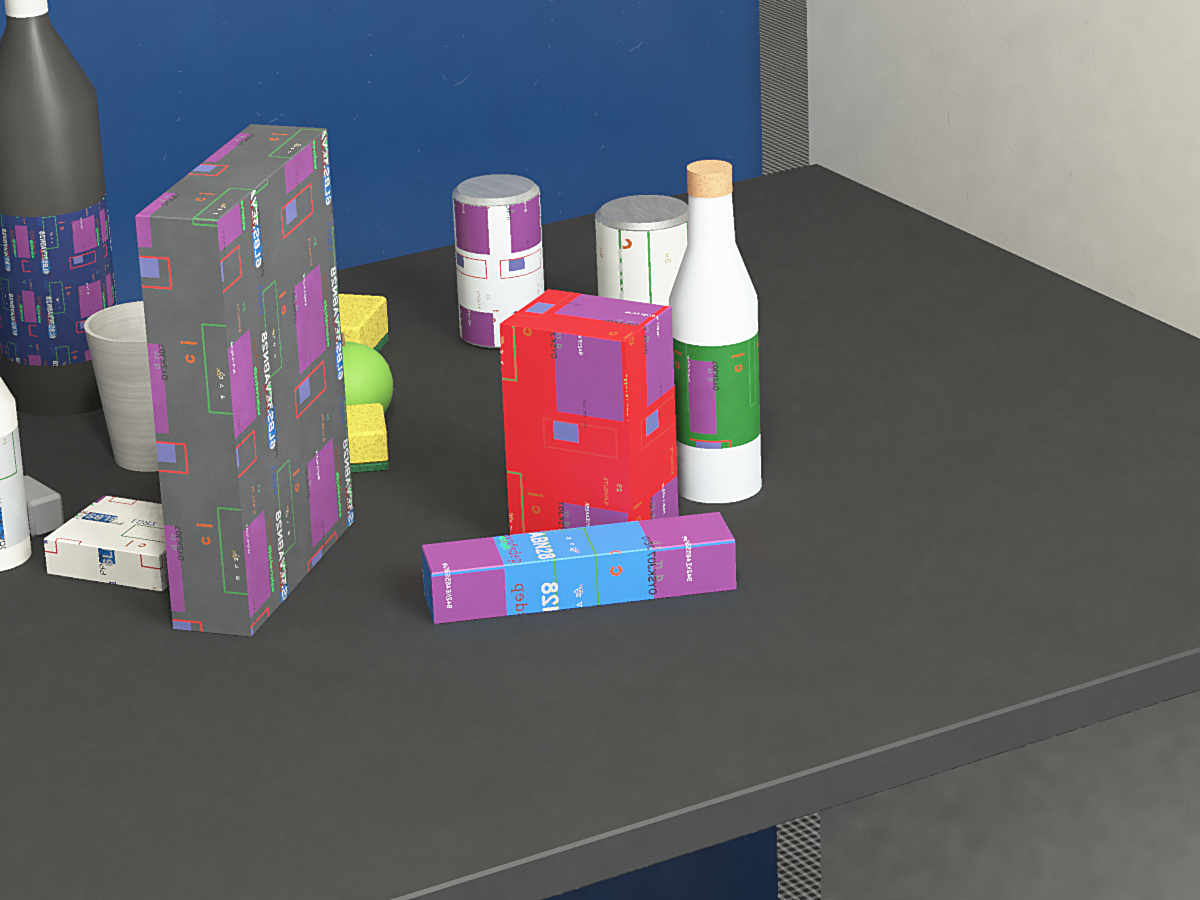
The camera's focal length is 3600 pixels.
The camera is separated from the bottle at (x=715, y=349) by 2.41 meters.
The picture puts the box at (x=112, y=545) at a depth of 2.37 meters.
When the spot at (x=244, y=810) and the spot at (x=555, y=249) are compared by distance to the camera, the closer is the spot at (x=244, y=810).
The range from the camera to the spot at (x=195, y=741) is 2.16 meters.
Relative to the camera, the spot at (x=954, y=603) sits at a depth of 2.30 meters.
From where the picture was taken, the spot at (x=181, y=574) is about 2.29 meters away.
